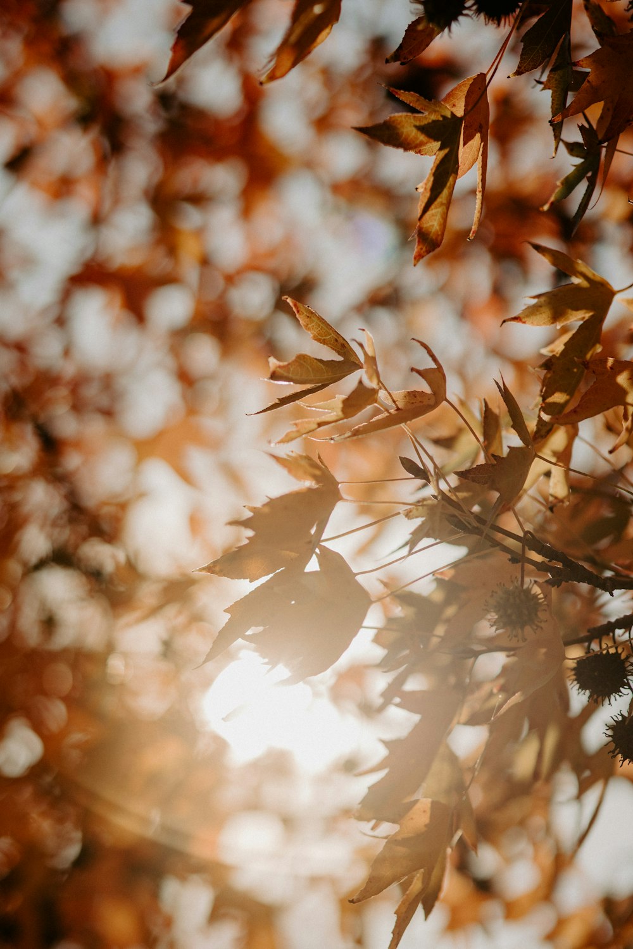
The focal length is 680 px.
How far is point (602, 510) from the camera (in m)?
0.530
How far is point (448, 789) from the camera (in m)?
0.413
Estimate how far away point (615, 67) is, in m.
0.330
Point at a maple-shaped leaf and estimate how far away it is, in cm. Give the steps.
Position in the image: (448, 149)
Edges: (421, 259), (450, 90)
Apparent size = sqrt((450 - 421)^2 + (259 - 90)^2) = 171 px
Physical size: about 8.4 cm
Depth = focal length * physical size / apparent size = 680 * 8.4 / 171 = 33.4 cm
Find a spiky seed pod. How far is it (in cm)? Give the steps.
Position in the image: (515, 609)
Edges: (511, 583), (523, 641)
Apparent size = sqrt((523 - 511)^2 + (641 - 583)^2) = 59 px
Physical size: about 3.5 cm
Depth = focal length * physical size / apparent size = 680 * 3.5 / 59 = 40.3 cm
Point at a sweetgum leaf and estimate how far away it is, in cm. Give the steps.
Position in the image: (299, 616)
Edges: (206, 656), (365, 591)
Apparent size = sqrt((365 - 206)^2 + (656 - 591)^2) = 172 px
Physical size: about 8.7 cm
Depth = focal length * physical size / apparent size = 680 * 8.7 / 172 = 34.4 cm
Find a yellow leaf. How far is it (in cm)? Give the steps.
Position in the image: (281, 531)
Edges: (218, 576), (337, 482)
Apparent size = sqrt((337 - 218)^2 + (576 - 482)^2) = 152 px
Physical size: about 7.8 cm
Depth = focal length * physical size / apparent size = 680 * 7.8 / 152 = 34.9 cm
